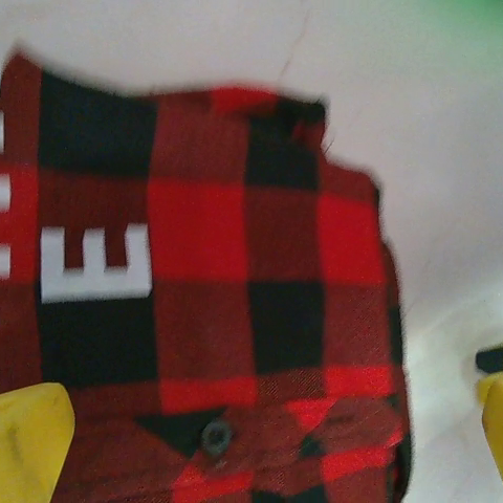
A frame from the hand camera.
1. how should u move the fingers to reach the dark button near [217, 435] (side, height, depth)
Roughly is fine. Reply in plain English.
The move that takes the tool tip to the dark button near [217, 435], in its own frame, is 2 cm to the left, 6 cm down and 4 cm forward.
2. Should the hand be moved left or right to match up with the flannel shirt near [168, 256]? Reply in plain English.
The lateral correction needed for the flannel shirt near [168, 256] is to the left.
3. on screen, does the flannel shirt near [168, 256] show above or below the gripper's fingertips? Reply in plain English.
In the photo, the flannel shirt near [168, 256] is above the gripper's fingertips.
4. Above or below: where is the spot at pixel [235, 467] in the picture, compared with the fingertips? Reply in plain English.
The spot at pixel [235, 467] appears below the fingertips in the picture.
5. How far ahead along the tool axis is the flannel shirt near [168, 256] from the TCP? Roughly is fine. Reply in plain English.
The fingertips would draw level with the flannel shirt near [168, 256] after a forward move of 7 cm.
